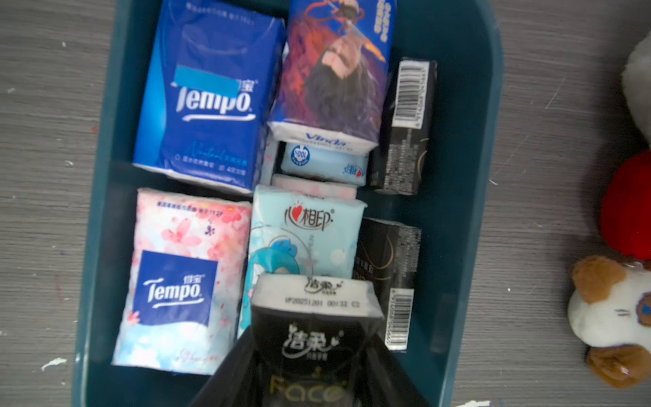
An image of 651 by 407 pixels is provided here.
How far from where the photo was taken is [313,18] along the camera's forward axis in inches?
3.87

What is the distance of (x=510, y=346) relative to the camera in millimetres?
181

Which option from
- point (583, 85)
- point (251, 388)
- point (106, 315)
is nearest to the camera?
point (251, 388)

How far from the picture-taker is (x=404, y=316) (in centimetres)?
12.1

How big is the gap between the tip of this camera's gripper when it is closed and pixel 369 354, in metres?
0.029

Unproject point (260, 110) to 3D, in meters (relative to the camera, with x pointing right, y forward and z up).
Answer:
(-0.024, 0.100, 0.038)

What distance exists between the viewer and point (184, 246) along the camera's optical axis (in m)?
0.100

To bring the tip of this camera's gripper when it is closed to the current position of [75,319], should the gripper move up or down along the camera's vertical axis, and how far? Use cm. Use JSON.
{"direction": "down", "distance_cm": 2.3}

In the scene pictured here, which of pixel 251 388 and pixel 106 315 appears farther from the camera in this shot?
pixel 106 315

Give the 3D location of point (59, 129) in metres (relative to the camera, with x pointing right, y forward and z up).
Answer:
(-0.167, 0.149, 0.046)

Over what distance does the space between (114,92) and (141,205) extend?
0.139 ft

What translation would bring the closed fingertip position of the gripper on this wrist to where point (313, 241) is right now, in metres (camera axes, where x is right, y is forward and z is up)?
(-0.001, 0.006, 0.035)

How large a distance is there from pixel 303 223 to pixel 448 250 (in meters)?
0.073

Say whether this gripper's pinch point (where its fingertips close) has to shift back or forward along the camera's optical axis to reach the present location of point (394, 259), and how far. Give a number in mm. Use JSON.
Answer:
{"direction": "forward", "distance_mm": 23}

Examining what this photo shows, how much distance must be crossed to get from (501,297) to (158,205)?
238 millimetres

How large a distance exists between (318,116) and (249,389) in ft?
0.314

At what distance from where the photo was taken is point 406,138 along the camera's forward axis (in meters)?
0.115

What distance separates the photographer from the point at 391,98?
119mm

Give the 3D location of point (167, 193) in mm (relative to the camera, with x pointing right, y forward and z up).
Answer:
(-65, 101, 5)

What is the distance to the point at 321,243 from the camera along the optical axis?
101 mm

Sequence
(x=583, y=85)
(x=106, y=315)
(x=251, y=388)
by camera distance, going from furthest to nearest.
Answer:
(x=583, y=85) → (x=106, y=315) → (x=251, y=388)

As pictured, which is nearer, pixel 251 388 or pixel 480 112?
pixel 251 388

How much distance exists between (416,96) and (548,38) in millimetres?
152

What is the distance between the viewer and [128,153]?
0.318 feet

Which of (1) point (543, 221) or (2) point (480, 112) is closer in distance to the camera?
(2) point (480, 112)

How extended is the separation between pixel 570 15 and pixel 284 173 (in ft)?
0.797

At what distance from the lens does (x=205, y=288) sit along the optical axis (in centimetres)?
10.1
